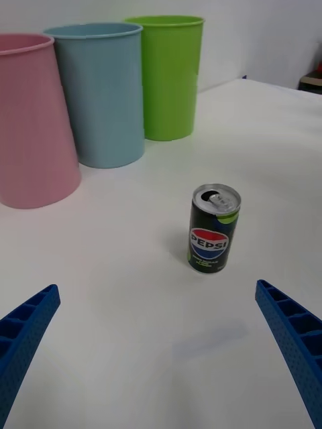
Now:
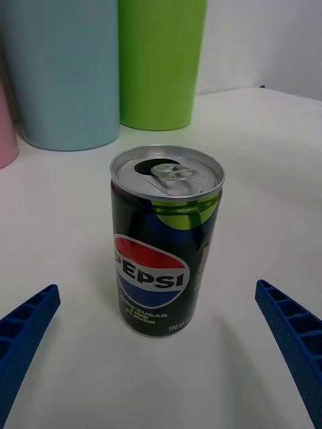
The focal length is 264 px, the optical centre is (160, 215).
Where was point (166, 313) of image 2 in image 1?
[217, 260]
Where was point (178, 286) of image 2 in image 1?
[223, 247]
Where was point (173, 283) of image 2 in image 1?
[222, 246]
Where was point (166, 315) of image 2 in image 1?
[217, 261]
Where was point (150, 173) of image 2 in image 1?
[209, 200]
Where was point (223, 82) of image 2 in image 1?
[211, 81]
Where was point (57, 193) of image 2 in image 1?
[123, 201]
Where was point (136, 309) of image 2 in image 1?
[202, 260]
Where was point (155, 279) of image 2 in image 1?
[214, 245]
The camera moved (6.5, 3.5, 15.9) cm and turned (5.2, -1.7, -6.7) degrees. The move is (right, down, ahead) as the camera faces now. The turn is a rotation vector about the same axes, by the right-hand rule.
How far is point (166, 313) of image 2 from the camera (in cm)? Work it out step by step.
Match in image 1: (217, 260)
Lens distortion: small
Without the rotation = (217, 260) rotated by (-5.2, 1.7, 6.7) degrees = (219, 293)
Shift in x = 219 − 166 = 53 px
Pixels from centre = 219 − 160 = 59 px
Depth = (focal length × move right − pixels from centre × move ahead) / shift = (264 × 6.5 − 59 × 15.9) / 53 = (1716 − 938.1) / 53 = 777.9 / 53 = 14.7 cm
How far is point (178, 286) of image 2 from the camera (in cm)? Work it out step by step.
Match in image 1: (223, 247)
Lens distortion: small
Without the rotation = (223, 247) rotated by (-5.2, 1.7, 6.7) degrees = (227, 280)
Shift in x = 227 − 178 = 49 px
Pixels from centre = 227 − 160 = 67 px
Depth = (focal length × move right − pixels from centre × move ahead) / shift = (264 × 6.5 − 67 × 15.9) / 49 = (1716 − 1065.3) / 49 = 650.7 / 49 = 13.3 cm
